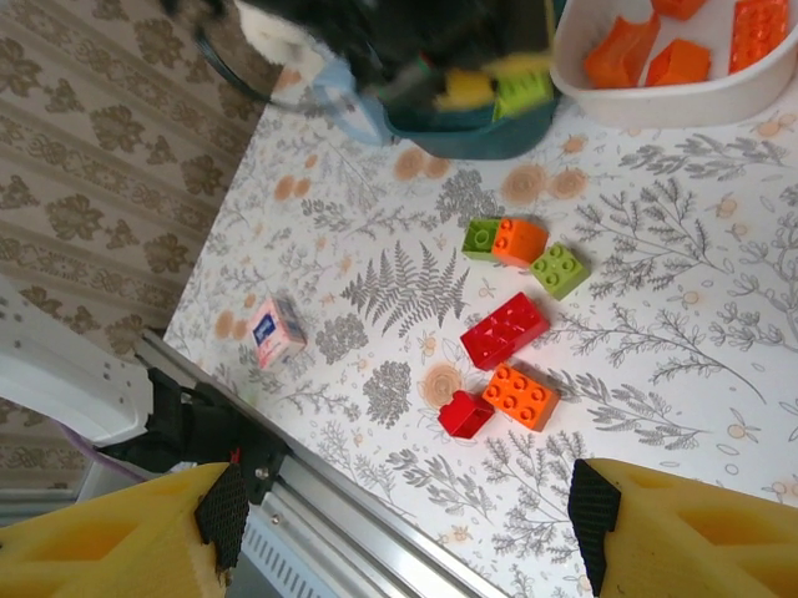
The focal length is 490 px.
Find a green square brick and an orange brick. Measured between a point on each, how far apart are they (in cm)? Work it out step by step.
Green square brick: at (557, 270), depth ≈ 37.2 cm
Orange brick: at (514, 393), depth ≈ 36.3 cm
Gap in the image plane ≈ 9.8 cm
Depth gap = 37.2 - 36.3 = 0.9 cm
Distance = √(gap in the image plane² + depth gap²) = √(9.8² + 0.9²) = 9.8 cm
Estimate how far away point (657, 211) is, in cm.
36.0
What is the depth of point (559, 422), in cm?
35.6
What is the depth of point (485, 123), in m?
0.48
